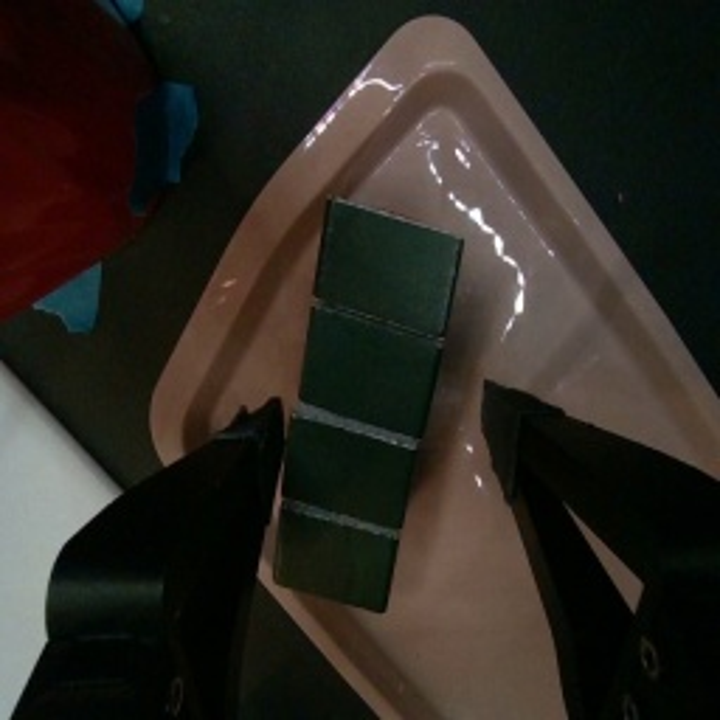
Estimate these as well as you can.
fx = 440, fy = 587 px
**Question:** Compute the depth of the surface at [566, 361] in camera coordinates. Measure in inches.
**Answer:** 6.4

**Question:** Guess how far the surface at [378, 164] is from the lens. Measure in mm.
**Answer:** 153

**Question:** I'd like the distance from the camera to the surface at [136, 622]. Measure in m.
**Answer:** 0.069

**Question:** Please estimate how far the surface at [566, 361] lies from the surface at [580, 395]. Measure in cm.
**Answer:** 1.1

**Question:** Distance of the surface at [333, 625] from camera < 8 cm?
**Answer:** Nope

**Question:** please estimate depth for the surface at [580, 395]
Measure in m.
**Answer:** 0.163

